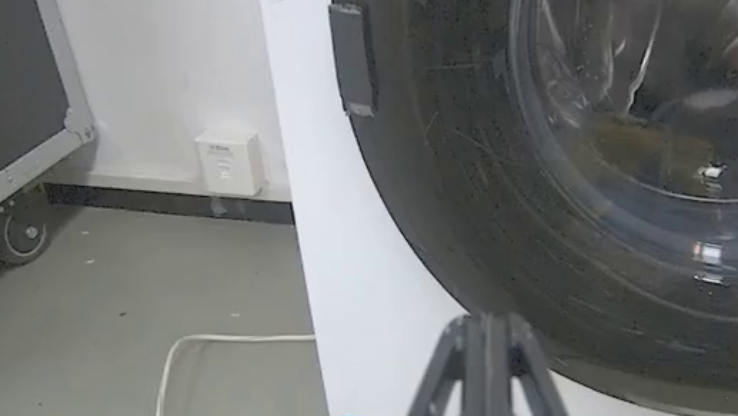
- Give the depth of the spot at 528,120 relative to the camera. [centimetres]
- 44.6 centimetres
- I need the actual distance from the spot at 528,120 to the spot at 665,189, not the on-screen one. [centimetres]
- 10.8 centimetres
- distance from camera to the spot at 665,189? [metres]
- 0.455 metres
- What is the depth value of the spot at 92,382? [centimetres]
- 95.2 centimetres
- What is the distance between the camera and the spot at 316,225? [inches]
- 20.8 inches
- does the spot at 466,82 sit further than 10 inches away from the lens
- yes
